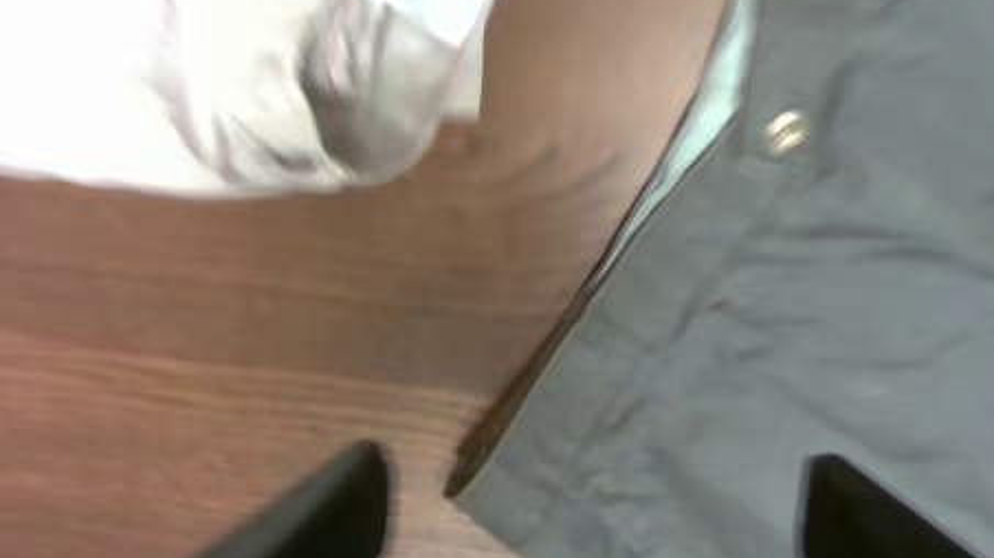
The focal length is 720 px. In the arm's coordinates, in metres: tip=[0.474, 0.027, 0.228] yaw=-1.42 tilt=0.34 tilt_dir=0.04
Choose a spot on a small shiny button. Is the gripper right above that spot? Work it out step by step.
Small shiny button: pixel (786, 130)
Where the gripper would land: (577, 243)
Gap right in the picture ≈ 0.095 m
Gap up in the picture ≈ 0.052 m
Picture right, in the arm's axes = (cos(yaw), sin(yaw)) = (cos(-1.42), sin(-1.42)) = (0.150, -0.989)
Picture up, in the arm's axes = (-sin(yaw), cos(yaw)) = (0.989, 0.150)
Move = gap right · picture right + gap up · picture up = 0.095 · (0.150, -0.989) + 0.052 · (0.989, 0.150) = (0.066, -0.086) m
Target = tip + move = (0.474, 0.027) + (0.066, -0.086) = (0.540, -0.059) m
Distance to move = √(0.066² + (-0.086)²) = 0.108 m
Lined up (within 0.02 m)? 0.108 ≥ 0.02, so no
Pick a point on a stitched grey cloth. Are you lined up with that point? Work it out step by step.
Stitched grey cloth: pixel (973, 295)
Where the gripper would land: (577, 243)
Gap right in the picture ≈ 0.189 m
Gap up in the picture ≈ -0.024 m
Picture right, in the arm's axes = (cos(yaw), sin(yaw)) = (cos(-1.42), sin(-1.42)) = (0.150, -0.989)
Picture up, in the arm's axes = (-sin(yaw), cos(yaw)) = (0.989, 0.150)
Move = gap right · picture right + gap up · picture up = 0.189 · (0.150, -0.989) + (-0.024) · (0.989, 0.150) = (0.005, -0.191) m
Target = tip + move = (0.474, 0.027) + (0.005, -0.191) = (0.479, -0.164) m
Distance to move = √(0.005² + (-0.191)²) = 0.191 m
Lined up (within 0.02 m)? 0.191 ≥ 0.02, so no
